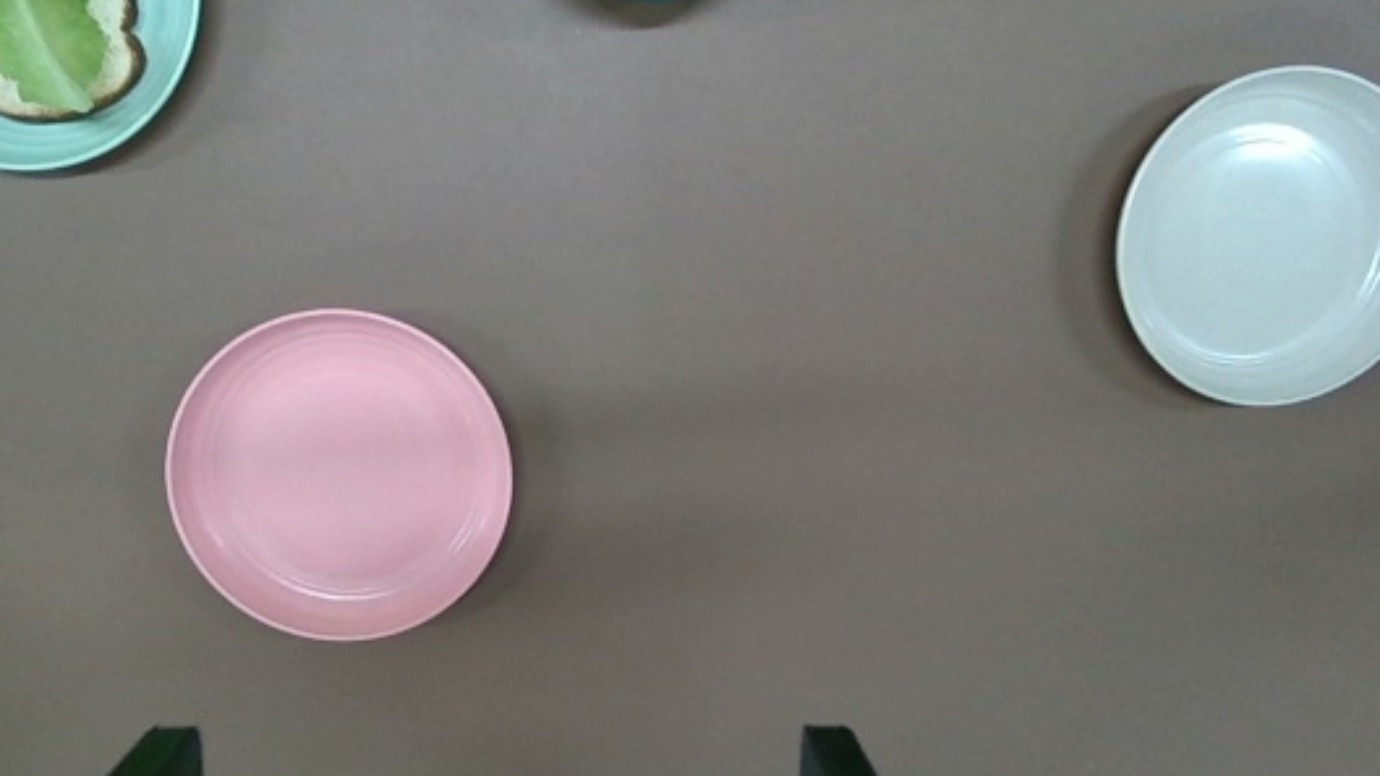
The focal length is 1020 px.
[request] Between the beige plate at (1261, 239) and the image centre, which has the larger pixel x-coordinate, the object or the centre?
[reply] The object
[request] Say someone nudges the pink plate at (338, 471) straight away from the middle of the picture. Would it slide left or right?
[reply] Left
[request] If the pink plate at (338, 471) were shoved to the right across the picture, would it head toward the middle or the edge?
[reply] The middle
